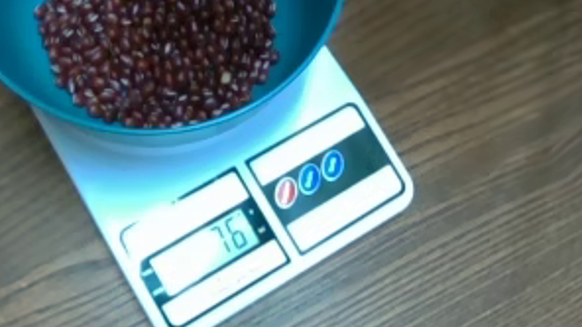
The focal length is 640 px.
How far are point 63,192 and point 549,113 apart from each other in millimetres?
278

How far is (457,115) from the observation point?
375 mm

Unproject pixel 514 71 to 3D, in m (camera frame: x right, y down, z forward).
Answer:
(0.130, -0.054, 0.388)

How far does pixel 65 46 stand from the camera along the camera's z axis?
12.09 inches

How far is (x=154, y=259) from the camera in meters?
0.308

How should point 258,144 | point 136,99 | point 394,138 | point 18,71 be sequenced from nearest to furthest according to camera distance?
point 18,71, point 136,99, point 258,144, point 394,138

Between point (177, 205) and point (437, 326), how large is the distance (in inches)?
5.81

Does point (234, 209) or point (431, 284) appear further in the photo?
point (431, 284)

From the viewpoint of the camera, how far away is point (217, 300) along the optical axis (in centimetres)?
30.9

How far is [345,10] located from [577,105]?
0.146 meters

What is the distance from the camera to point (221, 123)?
10.27 inches

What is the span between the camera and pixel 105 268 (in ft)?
1.052

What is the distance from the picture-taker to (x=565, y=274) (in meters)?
0.354

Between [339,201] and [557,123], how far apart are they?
14.4 cm

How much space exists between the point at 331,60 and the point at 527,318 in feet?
0.562

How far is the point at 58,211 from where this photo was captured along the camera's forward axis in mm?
326

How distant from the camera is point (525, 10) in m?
0.403

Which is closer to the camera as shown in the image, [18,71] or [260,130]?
[18,71]

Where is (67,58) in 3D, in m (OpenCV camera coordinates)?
(-0.109, -0.051, 0.305)

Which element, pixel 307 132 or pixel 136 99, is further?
pixel 307 132

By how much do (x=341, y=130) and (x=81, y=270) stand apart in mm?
153

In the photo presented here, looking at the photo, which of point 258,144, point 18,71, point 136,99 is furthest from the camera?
point 258,144

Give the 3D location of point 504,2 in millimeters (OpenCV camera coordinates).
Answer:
(129, -98, 403)
